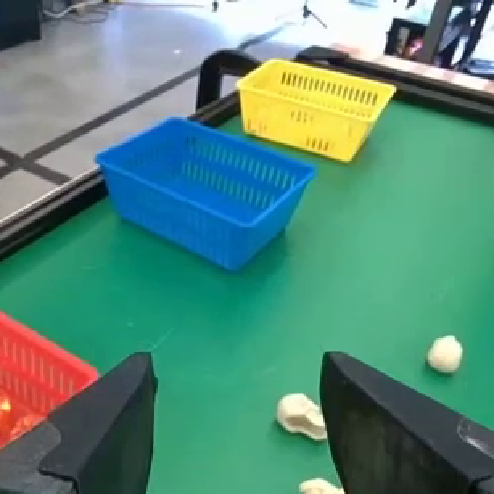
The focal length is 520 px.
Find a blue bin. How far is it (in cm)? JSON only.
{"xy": [208, 189], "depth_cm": 50.4}
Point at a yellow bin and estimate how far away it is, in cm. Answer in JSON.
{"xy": [311, 107], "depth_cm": 54.6}
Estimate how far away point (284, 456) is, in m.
0.302
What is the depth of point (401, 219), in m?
0.499
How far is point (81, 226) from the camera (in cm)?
46.2
